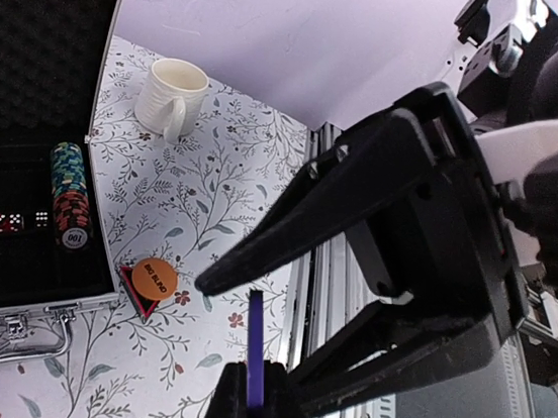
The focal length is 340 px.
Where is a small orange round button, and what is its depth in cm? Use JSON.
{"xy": [153, 276], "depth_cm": 33.5}
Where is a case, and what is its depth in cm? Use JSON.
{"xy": [23, 31], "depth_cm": 24.4}
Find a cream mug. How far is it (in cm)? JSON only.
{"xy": [173, 92], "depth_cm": 44.5}
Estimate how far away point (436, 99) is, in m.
0.101
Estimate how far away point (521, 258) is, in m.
0.101
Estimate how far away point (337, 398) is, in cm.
9.2
